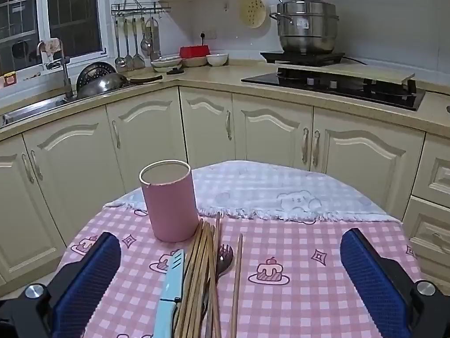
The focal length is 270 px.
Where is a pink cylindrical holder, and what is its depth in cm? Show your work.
Location: (176, 227)
Edge pixels: (162, 160), (176, 242)
Apparent size = √((176 − 162)² + (242 − 160)²) = 83 px
Actual size ≈ 13.6 cm
Depth = focal length × actual size / apparent size = 270 × 13.6 / 83 = 44.2 cm
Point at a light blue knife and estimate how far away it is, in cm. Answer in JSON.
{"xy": [171, 291], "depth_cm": 31.7}
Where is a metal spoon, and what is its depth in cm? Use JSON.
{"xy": [225, 255], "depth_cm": 38.7}
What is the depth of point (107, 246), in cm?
9.7
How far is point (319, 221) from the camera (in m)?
0.45
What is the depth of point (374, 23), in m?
1.12
